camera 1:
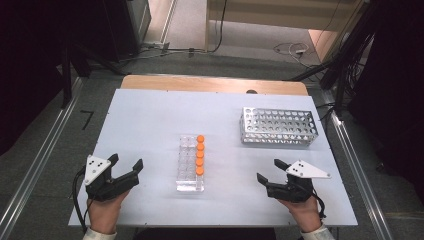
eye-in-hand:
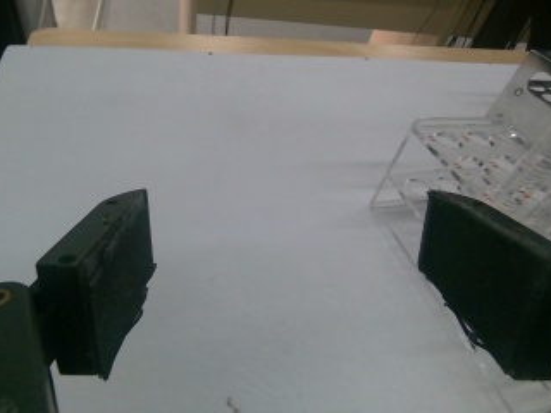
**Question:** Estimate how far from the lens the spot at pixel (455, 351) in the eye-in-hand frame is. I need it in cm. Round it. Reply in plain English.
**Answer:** The spot at pixel (455, 351) in the eye-in-hand frame sits about 21 cm away.

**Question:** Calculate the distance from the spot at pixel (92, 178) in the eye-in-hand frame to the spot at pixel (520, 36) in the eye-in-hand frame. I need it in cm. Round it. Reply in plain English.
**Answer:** It's about 169 cm.

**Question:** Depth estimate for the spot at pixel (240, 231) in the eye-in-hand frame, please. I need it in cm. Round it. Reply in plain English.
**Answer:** Roughly 24 cm from the viewpoint.

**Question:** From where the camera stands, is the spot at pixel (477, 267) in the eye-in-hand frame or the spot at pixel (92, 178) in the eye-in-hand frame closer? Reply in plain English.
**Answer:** The spot at pixel (477, 267) in the eye-in-hand frame, it seems.

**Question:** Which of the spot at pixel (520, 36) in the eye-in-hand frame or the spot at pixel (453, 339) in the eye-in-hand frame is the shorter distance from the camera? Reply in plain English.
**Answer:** Pretty sure it's the spot at pixel (453, 339) in the eye-in-hand frame.

